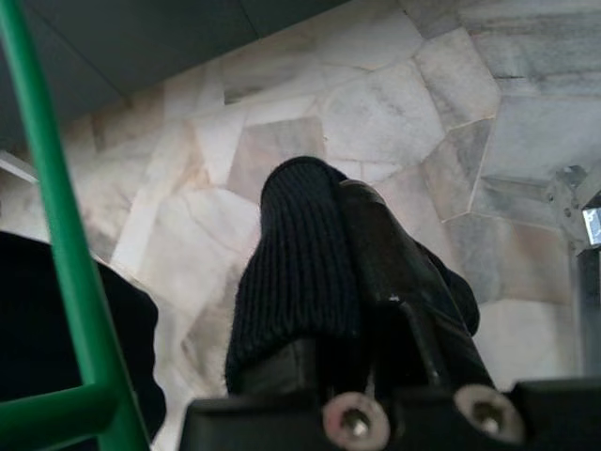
- What's nearer the camera in this picture, pixel [207, 187] or pixel [593, 66]?
A. pixel [593, 66]
B. pixel [207, 187]
- A.
- Order pixel [118, 392] and pixel [588, 220] by distance to the camera: which is closest?
A. pixel [588, 220]
B. pixel [118, 392]
- B.
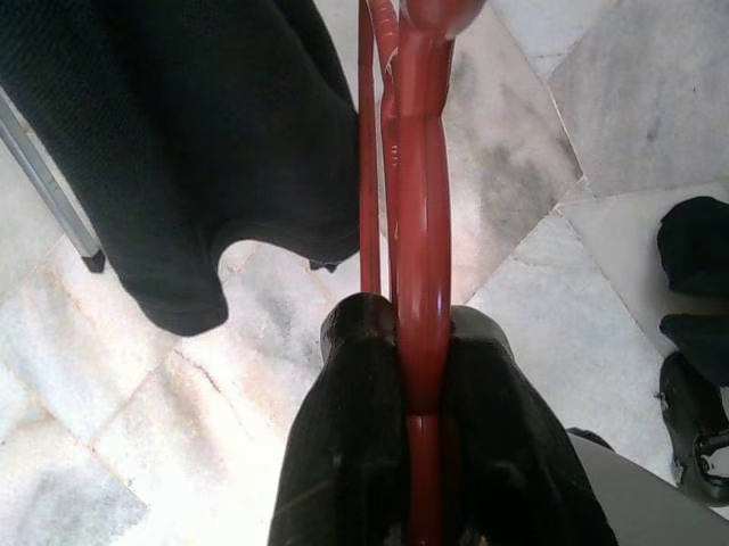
- What's nearer the camera in this picture, pixel [35, 25] or pixel [538, 396]?
A. pixel [538, 396]
B. pixel [35, 25]
- A.
